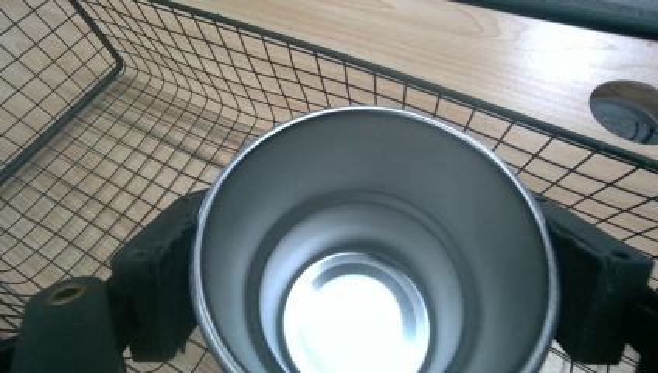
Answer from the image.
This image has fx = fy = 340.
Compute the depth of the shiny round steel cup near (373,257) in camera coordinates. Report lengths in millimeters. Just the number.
116
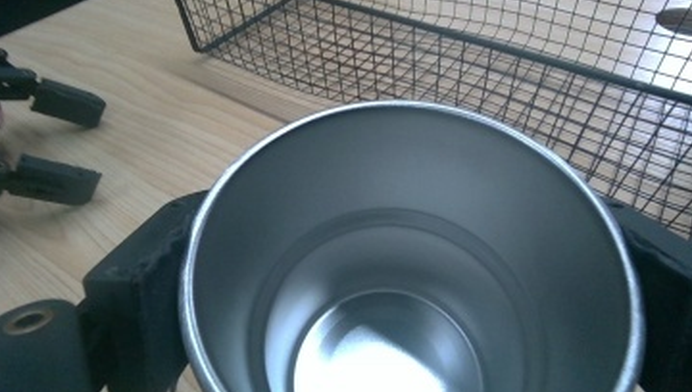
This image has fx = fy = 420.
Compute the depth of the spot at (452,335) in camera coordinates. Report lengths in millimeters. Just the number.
111
